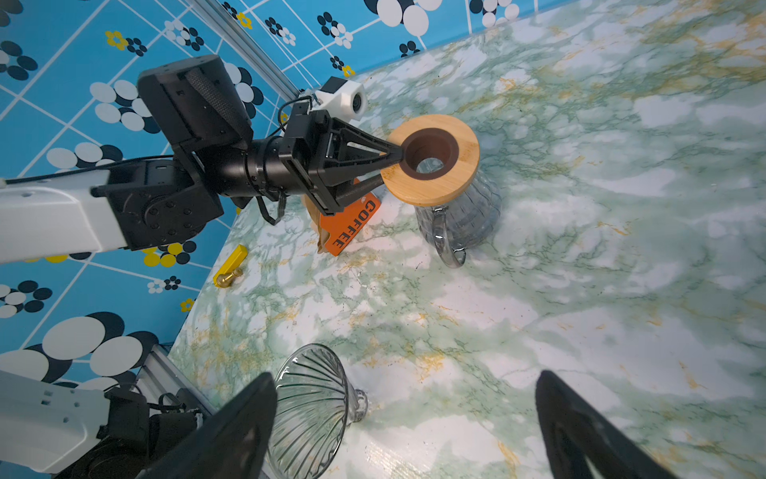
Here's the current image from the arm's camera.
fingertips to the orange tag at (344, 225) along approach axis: 308mm
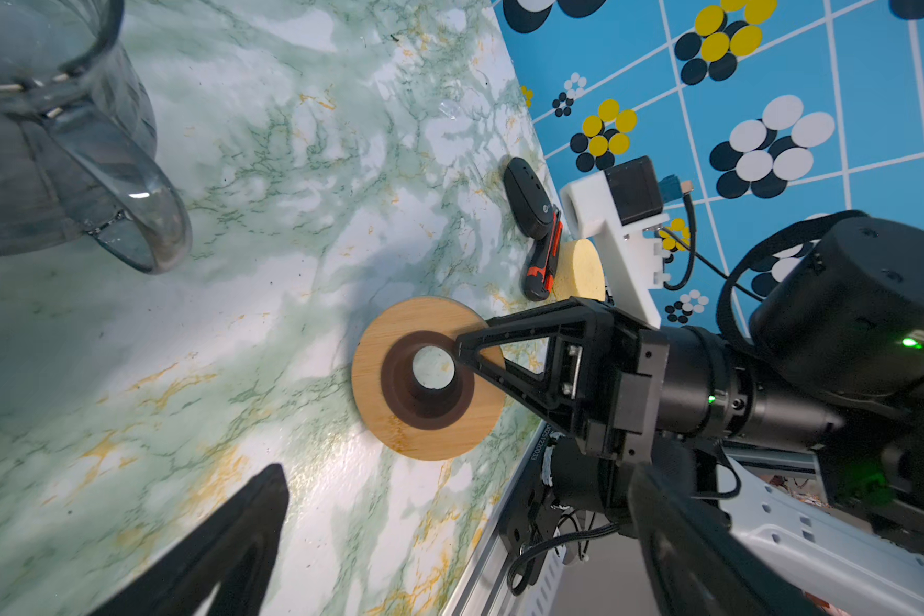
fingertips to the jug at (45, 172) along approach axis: 55mm
